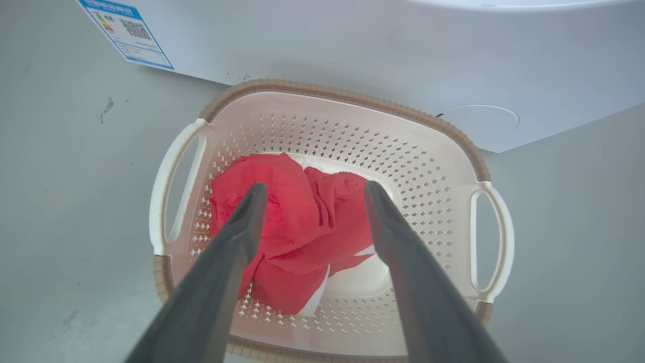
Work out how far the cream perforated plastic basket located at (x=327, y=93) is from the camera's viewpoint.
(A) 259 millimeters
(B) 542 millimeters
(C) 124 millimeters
(A) 259 millimeters

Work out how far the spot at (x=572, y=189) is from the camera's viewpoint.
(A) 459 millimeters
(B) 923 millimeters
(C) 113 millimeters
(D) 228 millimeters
(A) 459 millimeters

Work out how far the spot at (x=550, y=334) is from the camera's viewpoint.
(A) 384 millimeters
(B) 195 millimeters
(A) 384 millimeters

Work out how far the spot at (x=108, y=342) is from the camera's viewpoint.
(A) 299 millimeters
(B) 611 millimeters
(A) 299 millimeters

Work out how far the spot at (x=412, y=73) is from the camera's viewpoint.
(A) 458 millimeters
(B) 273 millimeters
(B) 273 millimeters

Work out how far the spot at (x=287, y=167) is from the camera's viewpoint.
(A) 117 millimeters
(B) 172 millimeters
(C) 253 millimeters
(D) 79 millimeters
(C) 253 millimeters

